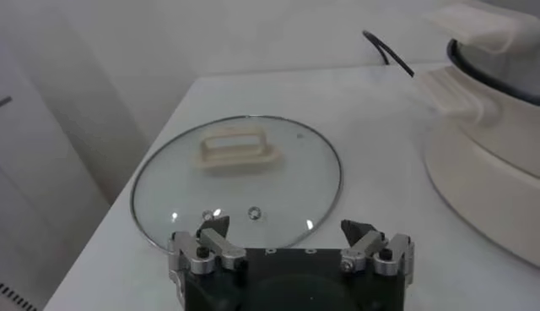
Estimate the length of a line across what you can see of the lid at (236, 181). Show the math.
Real size ≈ 27.3 cm
Edge pixels: (134, 184), (341, 179)
Apparent size = √((341 − 134)² + (184 − 179)²) = 207 px
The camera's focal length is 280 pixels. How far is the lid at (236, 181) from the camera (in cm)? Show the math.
Distance = focal length × real size ÷ apparent size = 280 × 27.3 ÷ 207 = 36.9 cm
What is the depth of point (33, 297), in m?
0.529
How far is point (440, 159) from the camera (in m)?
0.317
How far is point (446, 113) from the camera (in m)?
0.229
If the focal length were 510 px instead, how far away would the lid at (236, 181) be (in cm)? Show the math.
Distance = focal length × real size ÷ apparent size = 510 × 27.3 ÷ 207 = 67.3 cm
